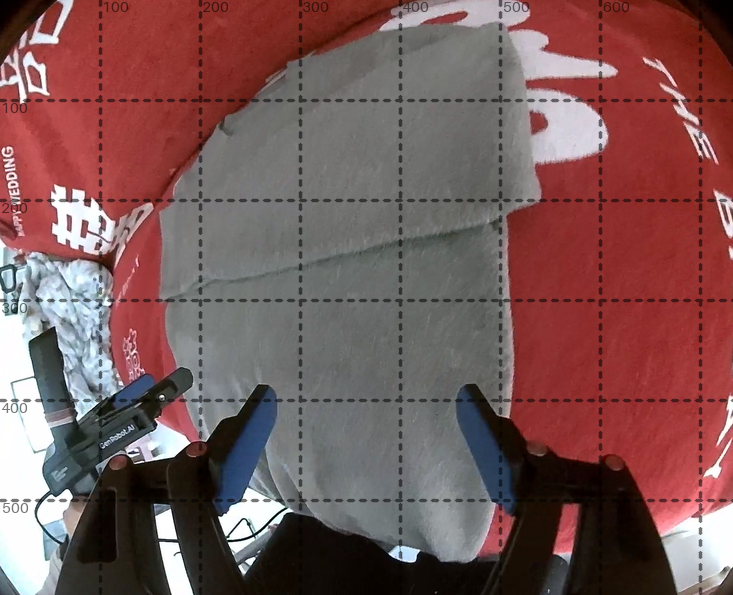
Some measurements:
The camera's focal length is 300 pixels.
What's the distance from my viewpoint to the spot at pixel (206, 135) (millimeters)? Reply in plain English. From the viewpoint of this photo, the spot at pixel (206, 135) is 317mm away.
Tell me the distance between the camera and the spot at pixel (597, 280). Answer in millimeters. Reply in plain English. Looking through the camera, the spot at pixel (597, 280) is about 104mm away.
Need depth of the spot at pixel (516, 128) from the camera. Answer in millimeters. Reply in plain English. Seen from the camera, the spot at pixel (516, 128) lies at a depth of 123mm.
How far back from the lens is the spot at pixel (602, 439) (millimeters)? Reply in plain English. The scene depth at the spot at pixel (602, 439) is 97mm.
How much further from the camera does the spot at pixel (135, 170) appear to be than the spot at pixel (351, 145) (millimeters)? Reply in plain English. Relative to the spot at pixel (351, 145), the spot at pixel (135, 170) is further back by 132mm.
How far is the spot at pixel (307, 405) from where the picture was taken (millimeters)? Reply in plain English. The z-distance from the camera to the spot at pixel (307, 405) is 190mm.
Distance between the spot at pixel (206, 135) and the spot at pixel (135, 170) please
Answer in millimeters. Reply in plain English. distance from the spot at pixel (206, 135) to the spot at pixel (135, 170) is roughly 129mm
